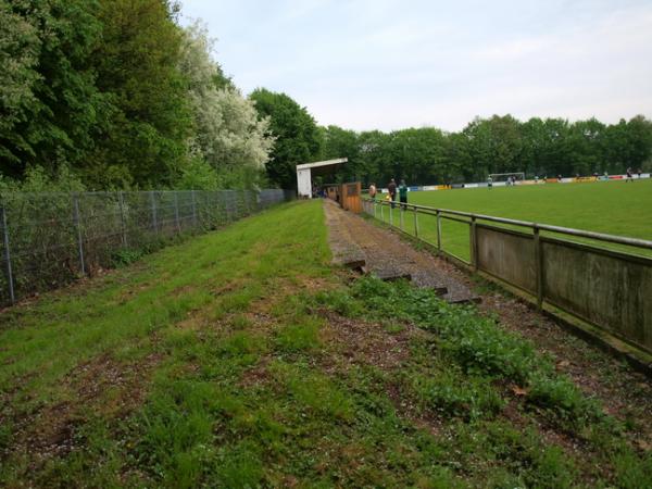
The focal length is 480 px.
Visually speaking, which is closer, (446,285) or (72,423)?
(72,423)

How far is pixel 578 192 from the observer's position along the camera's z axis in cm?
3506

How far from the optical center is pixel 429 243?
39.1 ft

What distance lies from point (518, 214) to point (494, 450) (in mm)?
18601

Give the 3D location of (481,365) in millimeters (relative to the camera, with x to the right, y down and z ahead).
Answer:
(1303, 1012, 4016)

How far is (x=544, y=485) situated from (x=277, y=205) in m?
39.7

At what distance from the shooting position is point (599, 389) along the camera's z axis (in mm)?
3984

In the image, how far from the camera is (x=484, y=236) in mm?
7953

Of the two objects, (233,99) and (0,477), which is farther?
(233,99)

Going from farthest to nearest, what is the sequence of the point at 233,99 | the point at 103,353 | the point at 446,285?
the point at 233,99, the point at 446,285, the point at 103,353

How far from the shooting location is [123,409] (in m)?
3.28

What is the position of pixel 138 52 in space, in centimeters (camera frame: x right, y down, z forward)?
(-724, -741, 1856)

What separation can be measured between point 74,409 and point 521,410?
3.18 meters

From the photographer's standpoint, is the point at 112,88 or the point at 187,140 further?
the point at 187,140

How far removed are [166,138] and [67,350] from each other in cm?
1716

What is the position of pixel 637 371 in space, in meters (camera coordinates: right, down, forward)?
(2.73, 1.11, 4.21)

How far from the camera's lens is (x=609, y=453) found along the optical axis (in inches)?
119

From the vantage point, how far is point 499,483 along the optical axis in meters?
2.67

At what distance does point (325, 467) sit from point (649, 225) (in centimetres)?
1366

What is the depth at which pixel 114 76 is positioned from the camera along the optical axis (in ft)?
61.3

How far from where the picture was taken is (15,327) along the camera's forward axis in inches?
273

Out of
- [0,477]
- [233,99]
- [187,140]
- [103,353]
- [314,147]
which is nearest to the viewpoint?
[0,477]

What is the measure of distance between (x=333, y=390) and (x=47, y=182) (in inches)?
405
